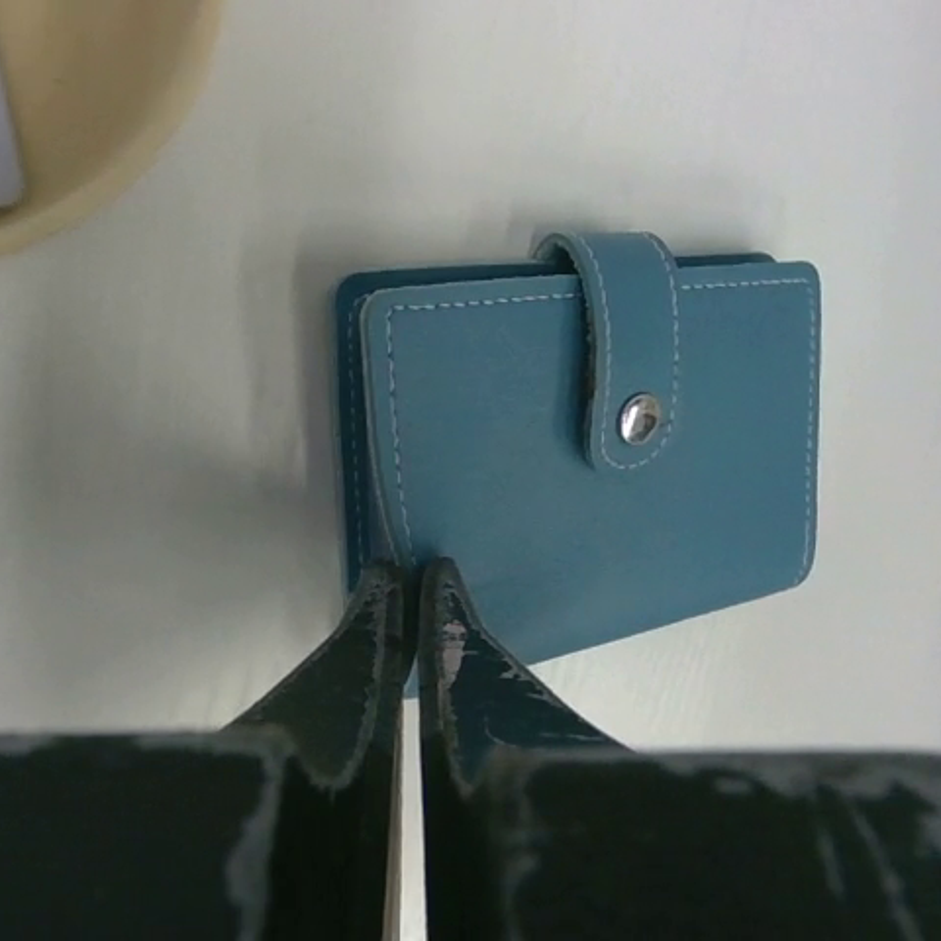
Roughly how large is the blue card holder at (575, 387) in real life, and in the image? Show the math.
Real span: about 7.6 cm
Opposite edges: (575, 233), (585, 647)
Span in pixels = sqrt((585 - 575)^2 + (647 - 233)^2) = 414 px
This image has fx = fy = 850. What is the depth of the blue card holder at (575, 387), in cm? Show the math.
Depth = focal length * real span / span in pixels = 850 * 7.6 / 414 = 15.6 cm
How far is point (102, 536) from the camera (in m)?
0.135
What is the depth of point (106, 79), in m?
0.115
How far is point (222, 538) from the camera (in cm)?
14.4
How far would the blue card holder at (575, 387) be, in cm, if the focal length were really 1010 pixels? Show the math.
Depth = focal length * real span / span in pixels = 1010 * 7.6 / 414 = 18.5 cm
